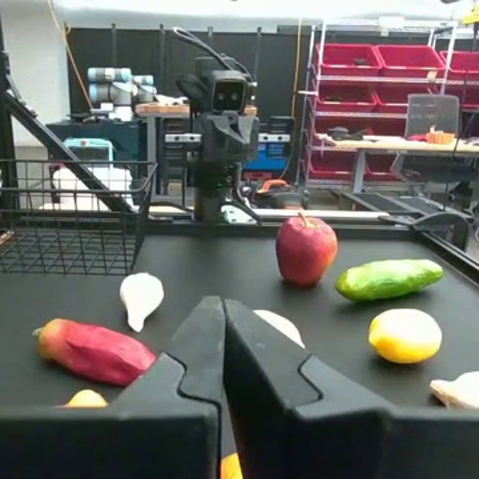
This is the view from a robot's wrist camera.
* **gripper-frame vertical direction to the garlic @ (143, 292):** down
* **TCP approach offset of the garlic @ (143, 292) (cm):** 33
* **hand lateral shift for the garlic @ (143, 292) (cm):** 6 to the left
